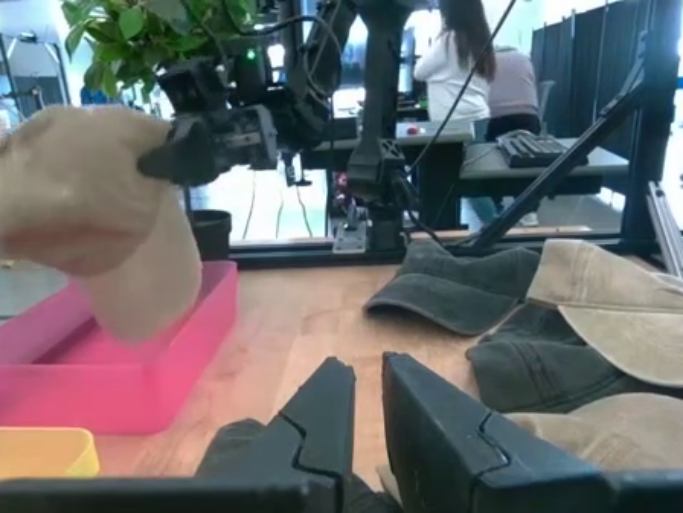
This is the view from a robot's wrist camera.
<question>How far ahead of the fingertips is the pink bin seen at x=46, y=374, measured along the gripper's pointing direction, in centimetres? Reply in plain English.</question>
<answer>Projected onto the approach axis, the distance from the fingertips to the pink bin seen at x=46, y=374 comes to 24.0 centimetres.</answer>
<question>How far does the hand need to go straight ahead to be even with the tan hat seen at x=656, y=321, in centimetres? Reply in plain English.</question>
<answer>For the fingertips to be even with the tan hat seen at x=656, y=321, the arm must advance 24.1 centimetres.</answer>
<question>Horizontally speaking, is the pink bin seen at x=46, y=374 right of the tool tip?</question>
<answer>no</answer>
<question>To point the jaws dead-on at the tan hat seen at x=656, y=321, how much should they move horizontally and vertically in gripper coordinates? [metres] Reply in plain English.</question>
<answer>Aligning the claw with the tan hat seen at x=656, y=321 in the tool frame takes 0.245 metres right and 0.100 metres down.</answer>
